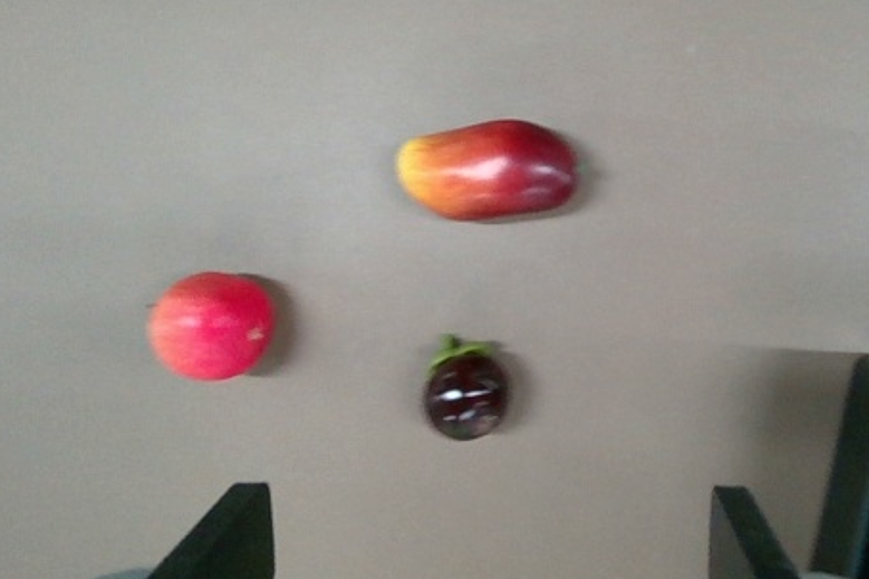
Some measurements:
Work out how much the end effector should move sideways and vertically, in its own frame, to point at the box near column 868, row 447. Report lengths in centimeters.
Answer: Right by 19.6 cm, down by 7.4 cm.
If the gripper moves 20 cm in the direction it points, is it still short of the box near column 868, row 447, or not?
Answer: Yes.
